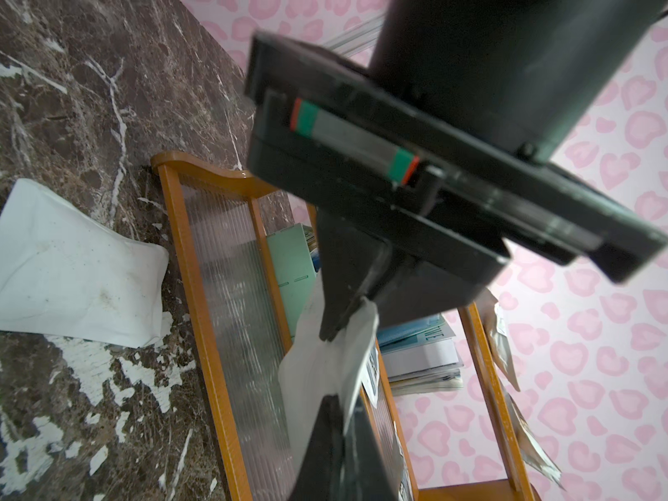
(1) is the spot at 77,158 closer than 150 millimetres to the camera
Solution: No
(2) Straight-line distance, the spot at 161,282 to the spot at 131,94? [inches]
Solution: Just about 8.0 inches.
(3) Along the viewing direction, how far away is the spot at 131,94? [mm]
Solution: Roughly 318 millimetres from the viewpoint.
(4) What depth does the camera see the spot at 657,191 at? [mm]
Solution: Maybe 566 millimetres.
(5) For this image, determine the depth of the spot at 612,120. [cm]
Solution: Around 58.1 centimetres.
